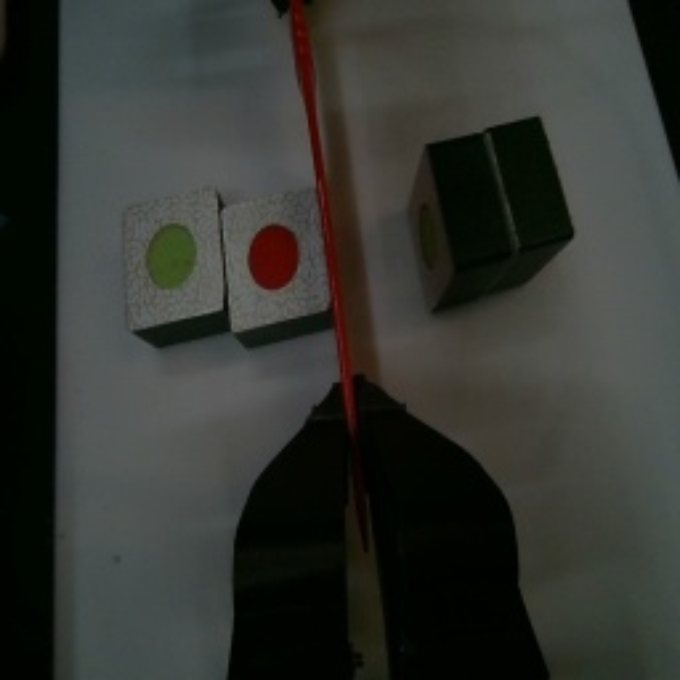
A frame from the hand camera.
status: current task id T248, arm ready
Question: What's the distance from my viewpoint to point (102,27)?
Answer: ~17.9 centimetres

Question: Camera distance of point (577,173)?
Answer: ~17.3 centimetres

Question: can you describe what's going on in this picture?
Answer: a dark gripper reaches in from the bottom of a dimly lit view, with a thin red strip running up from between its jaws. a few small blocks with dark green sides sit on a pale surface, and some of them show a crackled white face with a coloured oval on it.

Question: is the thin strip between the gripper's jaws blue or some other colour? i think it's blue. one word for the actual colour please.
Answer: red

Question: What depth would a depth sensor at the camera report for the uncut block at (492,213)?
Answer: ~12.7 centimetres

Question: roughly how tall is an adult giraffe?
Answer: about 4.5 to 5.5 metres

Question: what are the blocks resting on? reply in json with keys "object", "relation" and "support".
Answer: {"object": "blocks", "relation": "on", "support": "pale surface"}

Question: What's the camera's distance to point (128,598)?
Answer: ~14.4 centimetres

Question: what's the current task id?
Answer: the current task id is T248.

